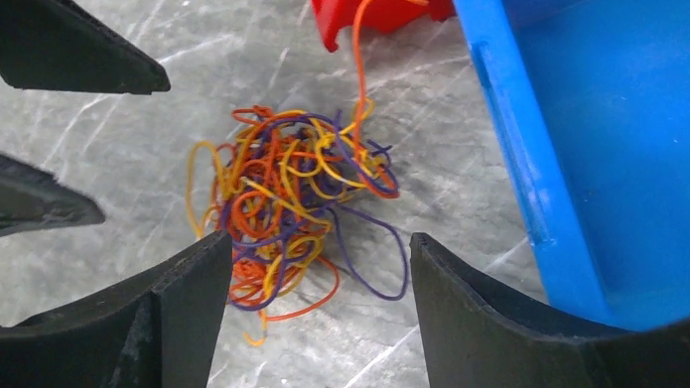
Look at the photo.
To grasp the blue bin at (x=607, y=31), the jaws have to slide right.
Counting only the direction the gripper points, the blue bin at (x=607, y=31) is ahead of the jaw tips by 4 in.
